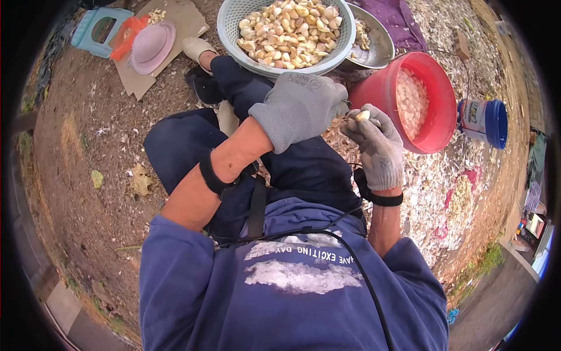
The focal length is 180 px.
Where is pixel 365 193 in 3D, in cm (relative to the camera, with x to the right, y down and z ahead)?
(16.3, 2.8, 33.3)

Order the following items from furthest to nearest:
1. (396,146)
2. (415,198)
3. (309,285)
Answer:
(415,198), (396,146), (309,285)

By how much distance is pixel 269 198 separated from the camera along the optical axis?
0.398m

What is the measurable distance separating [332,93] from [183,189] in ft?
0.771

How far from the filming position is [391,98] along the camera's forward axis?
0.366m

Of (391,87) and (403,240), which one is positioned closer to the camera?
(403,240)

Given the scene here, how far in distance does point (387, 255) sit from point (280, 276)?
0.862 ft

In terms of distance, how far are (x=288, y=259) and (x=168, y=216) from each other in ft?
0.631

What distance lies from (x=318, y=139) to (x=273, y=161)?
0.120 meters

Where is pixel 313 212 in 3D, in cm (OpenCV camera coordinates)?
(6.2, 6.8, 36.7)

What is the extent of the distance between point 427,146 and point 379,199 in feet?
1.200

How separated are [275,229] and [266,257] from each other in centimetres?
13.8

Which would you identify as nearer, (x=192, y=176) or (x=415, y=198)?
(x=192, y=176)

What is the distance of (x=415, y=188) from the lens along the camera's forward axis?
0.839m

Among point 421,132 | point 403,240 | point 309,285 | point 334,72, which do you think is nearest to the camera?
point 309,285

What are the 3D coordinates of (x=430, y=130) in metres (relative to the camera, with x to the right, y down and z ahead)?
(0.527, -0.177, 0.472)

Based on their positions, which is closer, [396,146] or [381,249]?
[396,146]

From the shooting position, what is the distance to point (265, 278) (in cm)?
18.4

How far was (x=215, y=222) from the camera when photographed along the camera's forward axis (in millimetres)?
342

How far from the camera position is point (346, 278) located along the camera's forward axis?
0.644 ft

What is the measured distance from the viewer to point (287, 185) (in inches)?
15.97

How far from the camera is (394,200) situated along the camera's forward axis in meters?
0.292

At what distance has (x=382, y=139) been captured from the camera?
26.3 cm
